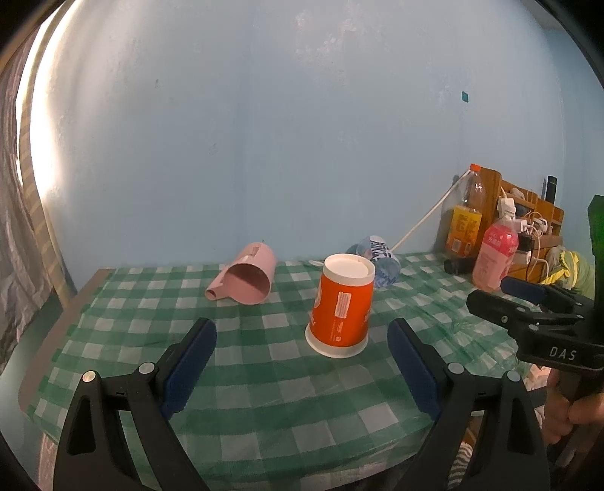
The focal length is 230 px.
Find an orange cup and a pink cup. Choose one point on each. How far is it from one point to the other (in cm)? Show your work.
Orange cup: at (342, 304), depth ≈ 24.7 cm
Pink cup: at (247, 274), depth ≈ 39.4 cm
Gap across the image ≈ 13.8 cm
Depth gap = 39.4 − 24.7 = 14.7 cm
Distance = √(gap across the image² + depth gap²) = √(13.8² + 14.7²) = 20.2 cm
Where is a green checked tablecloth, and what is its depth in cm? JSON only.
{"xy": [264, 382], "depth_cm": 22.9}
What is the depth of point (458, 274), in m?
0.47
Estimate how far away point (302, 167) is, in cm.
43.5
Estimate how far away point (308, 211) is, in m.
0.47
